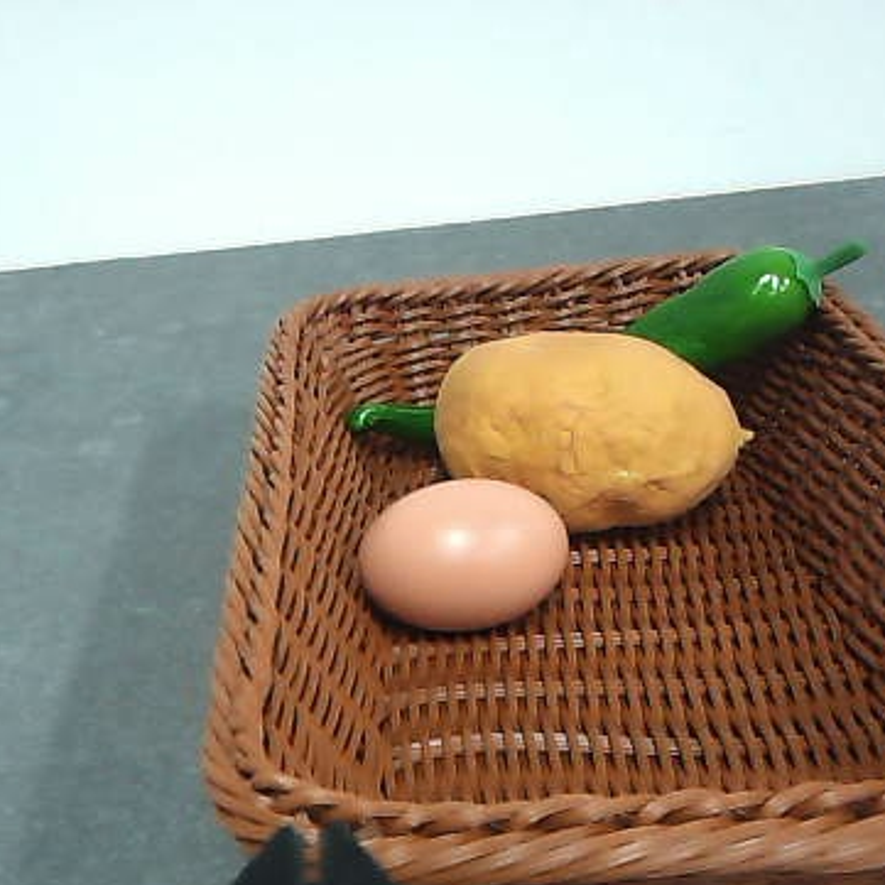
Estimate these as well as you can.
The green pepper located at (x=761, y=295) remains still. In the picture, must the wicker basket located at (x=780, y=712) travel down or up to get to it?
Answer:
up
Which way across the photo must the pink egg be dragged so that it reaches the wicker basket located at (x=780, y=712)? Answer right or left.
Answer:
right
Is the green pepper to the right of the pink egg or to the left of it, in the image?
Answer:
right
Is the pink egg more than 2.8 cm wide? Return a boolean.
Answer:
true
